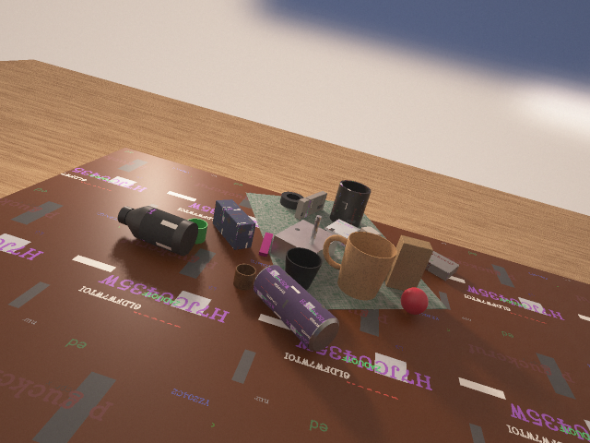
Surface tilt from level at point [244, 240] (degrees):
90
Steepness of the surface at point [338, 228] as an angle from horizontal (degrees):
1
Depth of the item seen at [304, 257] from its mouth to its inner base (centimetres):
5
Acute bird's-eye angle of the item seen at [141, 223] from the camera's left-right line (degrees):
18
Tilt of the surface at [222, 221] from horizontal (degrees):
90
